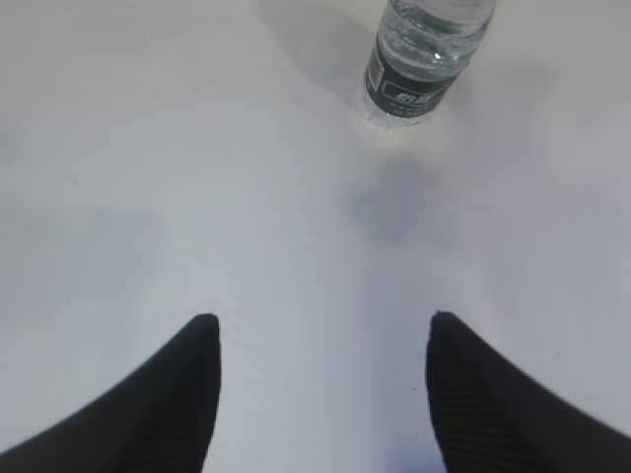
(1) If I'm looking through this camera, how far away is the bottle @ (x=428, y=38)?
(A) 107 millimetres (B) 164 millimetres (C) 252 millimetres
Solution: C
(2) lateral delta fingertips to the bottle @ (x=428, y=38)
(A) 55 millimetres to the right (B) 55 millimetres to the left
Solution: A
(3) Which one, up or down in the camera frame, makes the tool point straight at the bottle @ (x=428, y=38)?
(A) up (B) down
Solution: A
